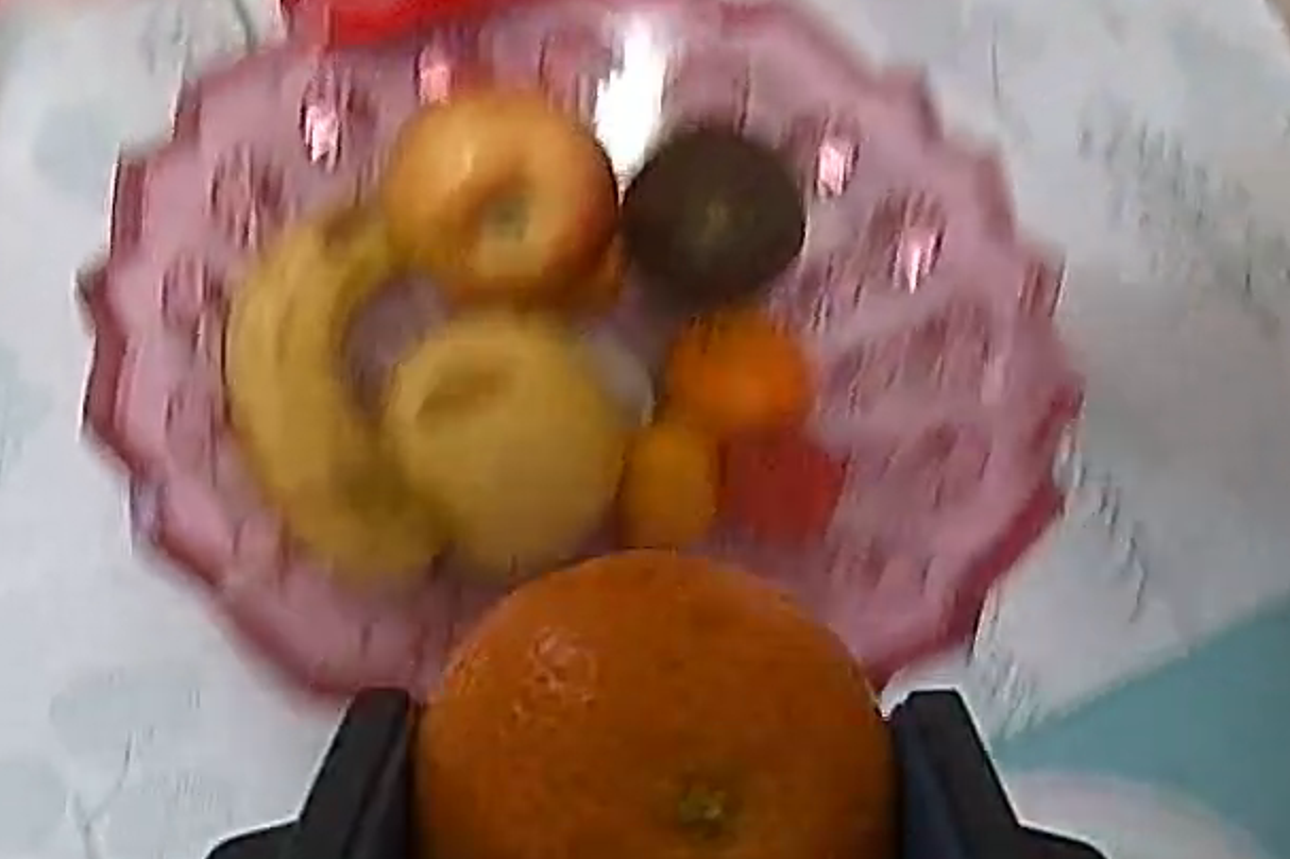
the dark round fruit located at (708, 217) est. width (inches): 2.2
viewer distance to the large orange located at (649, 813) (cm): 9.9
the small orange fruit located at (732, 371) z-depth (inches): 14.9
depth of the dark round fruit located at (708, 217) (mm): 359
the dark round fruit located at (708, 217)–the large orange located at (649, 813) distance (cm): 27.3
